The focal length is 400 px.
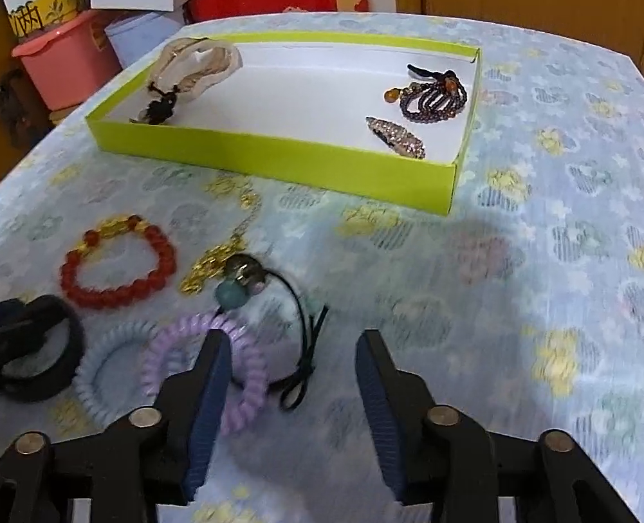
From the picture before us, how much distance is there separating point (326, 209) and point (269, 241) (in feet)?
0.114

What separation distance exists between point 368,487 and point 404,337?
62 millimetres

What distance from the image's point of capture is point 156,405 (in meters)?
0.081

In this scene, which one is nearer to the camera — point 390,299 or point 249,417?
point 249,417

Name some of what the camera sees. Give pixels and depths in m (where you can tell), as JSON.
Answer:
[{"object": "flowered blue cloth", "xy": [581, 273], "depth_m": 0.162}, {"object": "tray", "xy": [293, 160], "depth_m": 0.206}, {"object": "purple coil tie", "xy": [253, 365]}, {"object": "sparkly hair clip", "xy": [395, 137], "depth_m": 0.220}]

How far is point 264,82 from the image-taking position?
12.11 inches

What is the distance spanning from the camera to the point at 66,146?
0.994 feet

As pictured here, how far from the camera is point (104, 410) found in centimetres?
14.2

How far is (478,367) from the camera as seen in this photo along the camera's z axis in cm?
14.5

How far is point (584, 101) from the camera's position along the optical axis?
0.249 metres

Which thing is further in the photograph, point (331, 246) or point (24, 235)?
point (24, 235)

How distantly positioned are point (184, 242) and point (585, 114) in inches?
11.73

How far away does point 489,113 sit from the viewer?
247 millimetres

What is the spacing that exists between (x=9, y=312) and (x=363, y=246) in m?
0.192

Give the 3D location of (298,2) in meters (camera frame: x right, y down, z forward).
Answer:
(-0.042, -0.558, 0.725)

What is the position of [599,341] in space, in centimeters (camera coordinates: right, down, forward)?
(12.3, 3.6, 14.0)

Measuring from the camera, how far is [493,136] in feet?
0.757

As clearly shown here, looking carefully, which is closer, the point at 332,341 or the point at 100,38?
the point at 332,341
